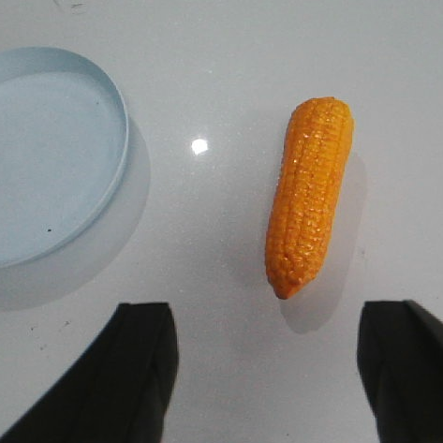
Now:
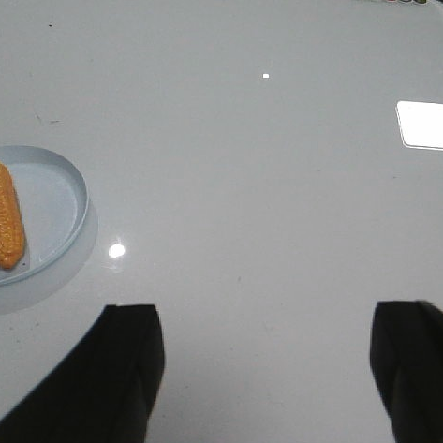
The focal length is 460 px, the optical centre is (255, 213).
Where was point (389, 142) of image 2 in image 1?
out of view
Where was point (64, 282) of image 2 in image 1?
[107, 255]
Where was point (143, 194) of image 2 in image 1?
[210, 111]
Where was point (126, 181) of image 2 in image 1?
[184, 91]
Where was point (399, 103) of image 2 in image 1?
out of view
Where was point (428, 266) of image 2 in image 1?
out of view
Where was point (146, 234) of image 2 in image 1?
[219, 176]
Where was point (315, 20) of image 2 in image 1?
out of view
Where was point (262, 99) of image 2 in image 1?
out of view
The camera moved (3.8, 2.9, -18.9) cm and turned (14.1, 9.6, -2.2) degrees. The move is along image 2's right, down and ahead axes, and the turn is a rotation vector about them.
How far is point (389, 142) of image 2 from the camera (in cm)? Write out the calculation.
In image 1: out of view, so can't triangulate
Depth ≈ 63.0 cm
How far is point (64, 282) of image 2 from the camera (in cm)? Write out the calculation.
In image 1: (107, 255)
Lens distortion: small
With the camera's turn undone = (107, 255) rotated by (-14.1, -9.6, 2.2) degrees = (0, 374)
Disparity in y = 374 - 282 = 92 px
Pixels from centre = 374 - 213 = 161 px
Depth = (focal length × move down - pixels from centre × move ahead) / disparity = (460 × 2.9 - 161 × (-18.9)) / 92 = (1334 - (-3042.9)) / 92 = 4376.9 / 92 = 47.6 cm
